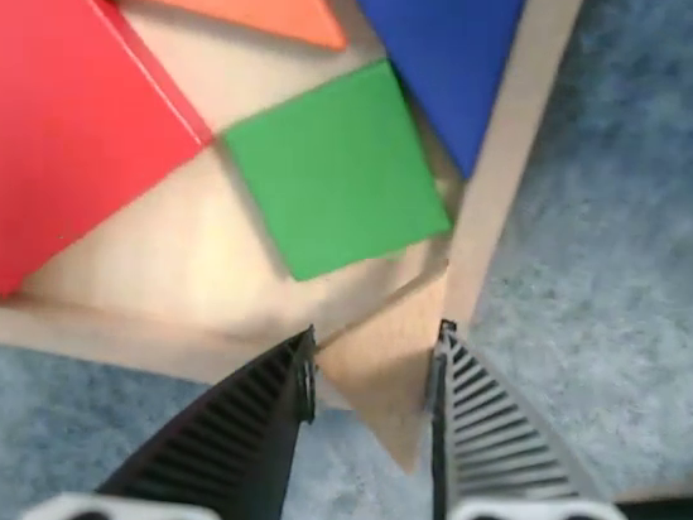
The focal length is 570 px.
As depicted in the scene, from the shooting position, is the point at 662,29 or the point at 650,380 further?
the point at 650,380

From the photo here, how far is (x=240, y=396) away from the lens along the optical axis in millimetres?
102

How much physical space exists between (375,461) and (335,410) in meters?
0.020

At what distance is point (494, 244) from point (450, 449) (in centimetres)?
5.0

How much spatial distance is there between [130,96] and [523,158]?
3.06 inches

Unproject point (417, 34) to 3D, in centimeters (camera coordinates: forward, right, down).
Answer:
(10.3, 1.3, -4.0)

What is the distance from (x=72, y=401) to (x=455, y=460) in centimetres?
11.9

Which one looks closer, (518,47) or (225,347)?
(518,47)

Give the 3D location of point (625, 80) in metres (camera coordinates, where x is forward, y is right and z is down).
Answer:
(0.113, 0.055, -0.035)

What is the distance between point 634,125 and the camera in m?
0.117

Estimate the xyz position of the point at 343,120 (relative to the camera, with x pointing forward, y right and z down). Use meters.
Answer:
(0.111, 0.000, -0.027)

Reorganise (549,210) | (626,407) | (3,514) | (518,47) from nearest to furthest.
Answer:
(518,47)
(549,210)
(626,407)
(3,514)

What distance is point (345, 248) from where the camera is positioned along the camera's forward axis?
0.402ft

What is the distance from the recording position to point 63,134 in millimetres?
116

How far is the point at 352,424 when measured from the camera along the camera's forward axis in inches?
6.13

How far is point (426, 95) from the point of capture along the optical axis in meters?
0.107

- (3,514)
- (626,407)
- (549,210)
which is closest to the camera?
(549,210)

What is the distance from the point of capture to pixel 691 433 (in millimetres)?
149

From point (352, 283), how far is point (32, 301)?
0.079 meters

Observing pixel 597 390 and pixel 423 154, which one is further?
pixel 597 390

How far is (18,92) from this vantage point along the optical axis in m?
0.113

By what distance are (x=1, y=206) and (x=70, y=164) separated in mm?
20

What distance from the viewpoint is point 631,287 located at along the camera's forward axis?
13.2cm
